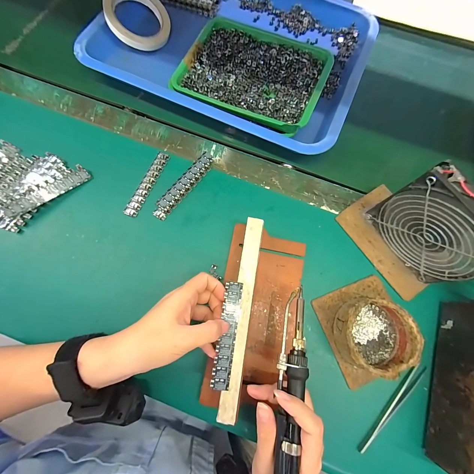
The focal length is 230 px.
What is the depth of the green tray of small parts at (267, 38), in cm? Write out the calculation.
Opposite edges: (191, 45), (319, 98)
Actual size across the view ≈ 22.3 cm
Size in the image = √((319 - 191)² + (98 - 45)²) = 139 px
Depth = focal length · actual size / size in the image = 230 · 22.3 / 139 = 36.9 cm
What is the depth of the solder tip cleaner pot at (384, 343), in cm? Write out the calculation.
Opposite edges: (333, 337), (423, 338)
Actual size across the view ≈ 10.6 cm
Size in the image = √((423 - 333)² + (338 - 337)²) = 90 px
Depth = focal length · actual size / size in the image = 230 · 10.6 / 90 = 27.1 cm
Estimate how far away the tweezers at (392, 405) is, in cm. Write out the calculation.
Opposite edges: (418, 365), (360, 453)
Actual size across the view ≈ 12.4 cm
Size in the image = √((418 - 360)² + (453 - 365)²) = 105 px
Depth = focal length · actual size / size in the image = 230 · 12.4 / 105 = 27.2 cm
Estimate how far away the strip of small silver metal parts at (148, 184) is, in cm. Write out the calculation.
Opposite edges: (164, 153), (128, 216)
Actual size across the view ≈ 10.5 cm
Size in the image = √((164 - 128)² + (216 - 153)²) = 73 px
Depth = focal length · actual size / size in the image = 230 · 10.5 / 73 = 33.1 cm
